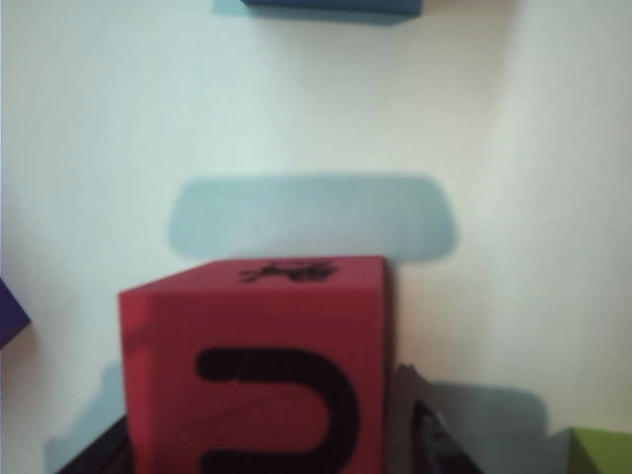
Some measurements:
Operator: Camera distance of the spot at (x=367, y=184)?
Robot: Approximately 129 mm.
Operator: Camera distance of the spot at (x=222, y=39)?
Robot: Approximately 133 mm.
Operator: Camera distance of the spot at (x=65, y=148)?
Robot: Approximately 148 mm.
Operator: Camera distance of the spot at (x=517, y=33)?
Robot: Approximately 117 mm.
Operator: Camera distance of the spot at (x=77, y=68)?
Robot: Approximately 144 mm.
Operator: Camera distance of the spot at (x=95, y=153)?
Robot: Approximately 146 mm.
